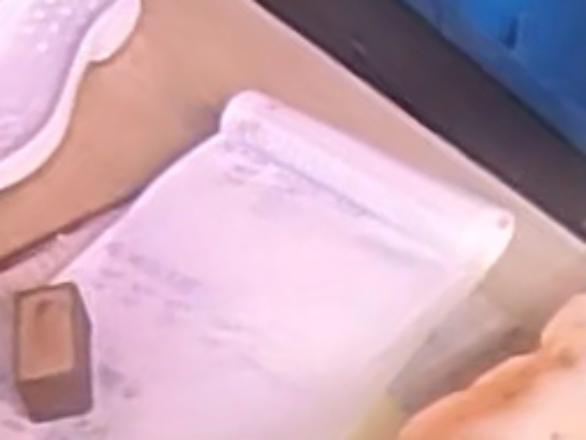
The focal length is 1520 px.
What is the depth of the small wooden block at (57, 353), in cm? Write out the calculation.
Edges: (48, 284), (54, 421)
True size ≈ 7.4 cm
Size in the image = √((54 - 48)² + (421 - 284)²) = 137 px
Distance from the camera = focal length × true size / size in the image = 1520 × 7.4 / 137 = 82.1 cm
